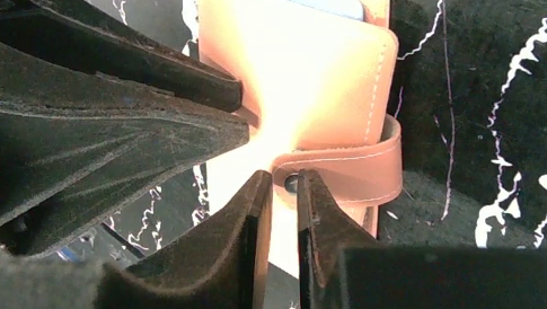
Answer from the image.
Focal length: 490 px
camera to pixel (153, 195) distance pls
A: 0.157 m B: 0.089 m C: 0.050 m D: 0.278 m
D: 0.278 m
What's the depth of pixel (437, 124) in this frame?
A: 0.350 m B: 0.228 m C: 0.148 m
C: 0.148 m
Please verify whether the lens is less than 0.28 m from pixel (122, 98).
A: No B: Yes
B: Yes
Determine whether pixel (334, 52) is positioned at a distance of less than 0.09 m from the camera.
A: Yes B: No
B: No
Which is closer: pixel (396, 214), pixel (442, 152)?
A: pixel (442, 152) B: pixel (396, 214)
A: pixel (442, 152)
How far away from the viewer does pixel (406, 90) sit?
A: 0.876 m B: 0.486 m C: 0.149 m D: 0.269 m
C: 0.149 m
how far away is pixel (442, 152) from pixel (334, 52)
A: 0.048 m B: 0.102 m C: 0.219 m D: 0.022 m
A: 0.048 m
Distance from pixel (406, 90) to pixel (437, 124)? (in metres)
0.014 m
